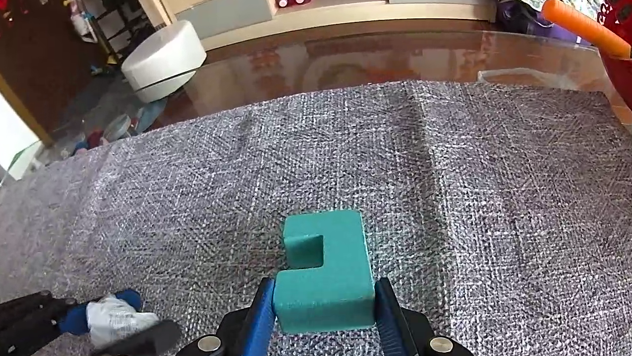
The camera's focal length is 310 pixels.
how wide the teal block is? Maybe 36 millimetres.
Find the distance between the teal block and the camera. Its depth is about 110 millimetres.
